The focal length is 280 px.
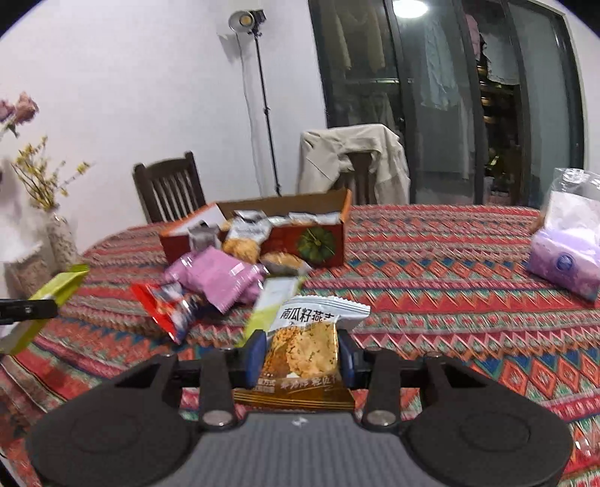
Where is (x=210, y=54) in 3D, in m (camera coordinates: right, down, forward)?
(-0.555, -1.322, 1.248)

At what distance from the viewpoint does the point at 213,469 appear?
0.129 ft

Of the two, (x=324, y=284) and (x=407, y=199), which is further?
(x=407, y=199)

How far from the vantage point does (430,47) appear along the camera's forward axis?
1.596 meters

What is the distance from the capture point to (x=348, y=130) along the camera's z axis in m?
1.198

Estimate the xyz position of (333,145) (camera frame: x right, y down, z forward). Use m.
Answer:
(0.152, -0.600, 1.234)

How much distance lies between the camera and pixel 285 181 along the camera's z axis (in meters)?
1.907

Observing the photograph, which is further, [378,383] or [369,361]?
[369,361]

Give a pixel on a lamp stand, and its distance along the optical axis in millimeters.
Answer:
[266,111], 1657 millimeters

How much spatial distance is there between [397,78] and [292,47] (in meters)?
0.790

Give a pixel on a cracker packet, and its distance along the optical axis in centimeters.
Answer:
[306,352], 12.0 centimeters

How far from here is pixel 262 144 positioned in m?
1.767

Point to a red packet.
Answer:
(165,305)

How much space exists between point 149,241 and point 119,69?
0.779m

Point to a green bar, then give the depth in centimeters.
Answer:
(272, 300), 31.7 centimeters

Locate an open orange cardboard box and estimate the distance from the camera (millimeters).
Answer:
(300,234), 400 millimeters

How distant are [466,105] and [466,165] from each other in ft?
1.729

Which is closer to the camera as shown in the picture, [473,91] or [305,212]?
[305,212]

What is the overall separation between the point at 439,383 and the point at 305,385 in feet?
0.192

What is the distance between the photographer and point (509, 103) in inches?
79.29

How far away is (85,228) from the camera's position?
28.01 inches

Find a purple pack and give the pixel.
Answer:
(566, 255)

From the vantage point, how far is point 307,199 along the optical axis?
23.61 inches
